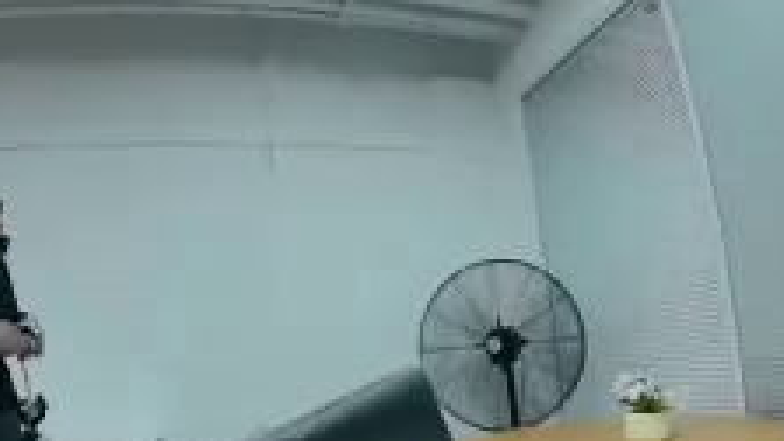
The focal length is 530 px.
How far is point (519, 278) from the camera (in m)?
2.48
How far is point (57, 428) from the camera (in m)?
2.14
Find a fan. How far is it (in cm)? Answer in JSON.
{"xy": [498, 341], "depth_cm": 243.4}
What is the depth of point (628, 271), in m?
2.13
